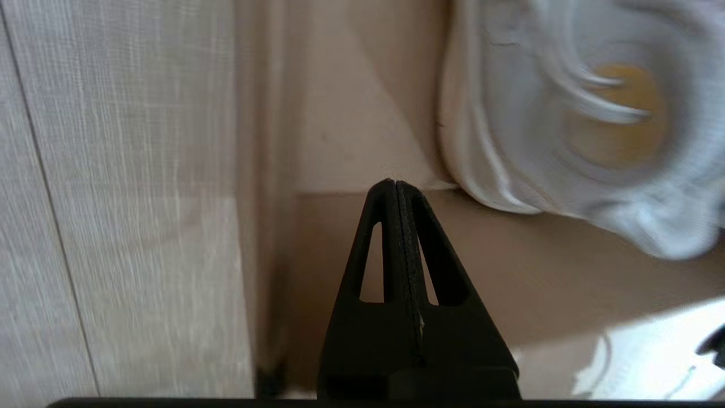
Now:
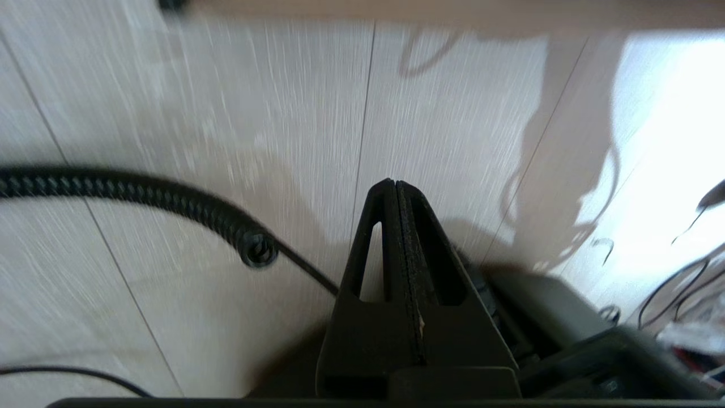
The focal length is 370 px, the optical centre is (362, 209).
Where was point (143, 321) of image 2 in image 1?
out of view
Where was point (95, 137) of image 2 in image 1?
[138, 376]
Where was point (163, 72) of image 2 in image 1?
[215, 323]
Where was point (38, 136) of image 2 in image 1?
[86, 381]
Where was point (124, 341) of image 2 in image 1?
out of view
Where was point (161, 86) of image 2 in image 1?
[210, 333]
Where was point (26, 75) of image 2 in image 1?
[94, 338]
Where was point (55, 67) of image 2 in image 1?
[122, 330]
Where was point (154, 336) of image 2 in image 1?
out of view
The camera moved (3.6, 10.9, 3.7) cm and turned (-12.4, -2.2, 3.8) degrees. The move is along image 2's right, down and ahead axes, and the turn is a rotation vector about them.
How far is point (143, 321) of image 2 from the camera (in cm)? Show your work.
Same point in image 1: out of view, so can't triangulate
Estimated depth ≈ 34.6 cm
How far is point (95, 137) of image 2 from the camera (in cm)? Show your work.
Same point in image 1: (138, 376)
Lens distortion: small
Corrected for the turn = (138, 376) rotated by (12.4, 2.2, -3.8) degrees = (180, 297)
Shift in y = 297 - 137 = 160 px
Pixels from centre = 297 - 209 = 88 px
Depth = (focal length * move down - pixels from centre * move ahead) / shift = (370 * 10.9 - 88 * 3.7) / 160 = (4033 - 325.6) / 160 = 3707.4 / 160 = 23.2 cm
